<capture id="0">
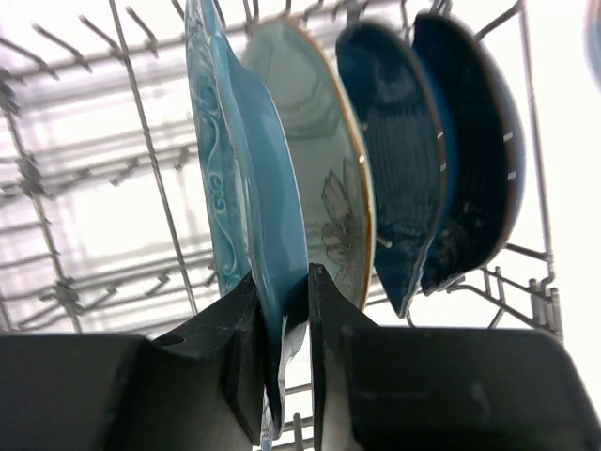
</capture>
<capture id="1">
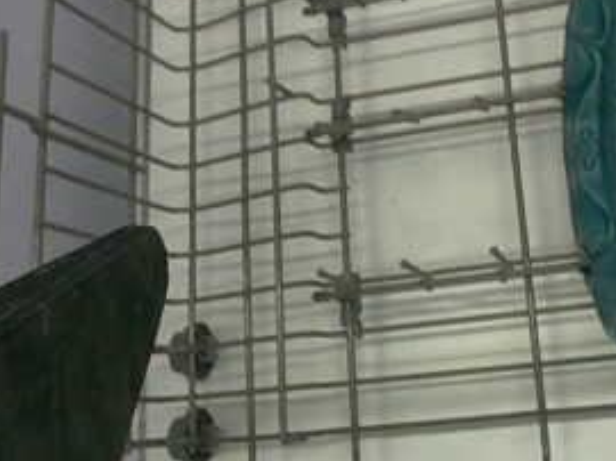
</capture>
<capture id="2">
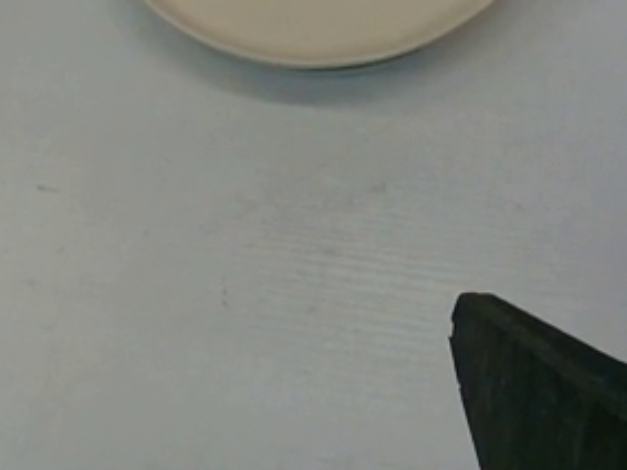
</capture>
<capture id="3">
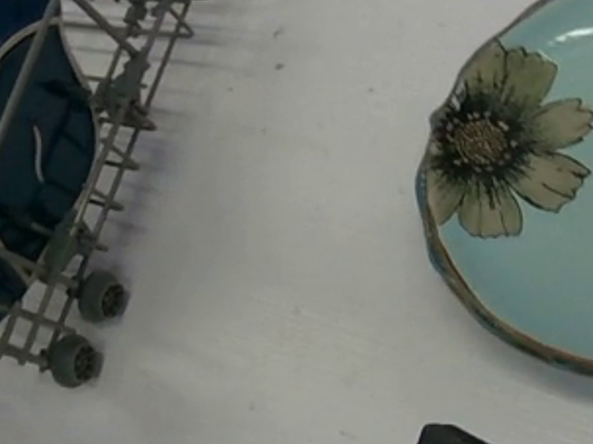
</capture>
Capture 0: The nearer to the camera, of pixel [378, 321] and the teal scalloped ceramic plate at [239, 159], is the teal scalloped ceramic plate at [239, 159].
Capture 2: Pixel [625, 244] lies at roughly 378 mm from the camera.
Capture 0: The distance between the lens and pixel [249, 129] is 111 mm.
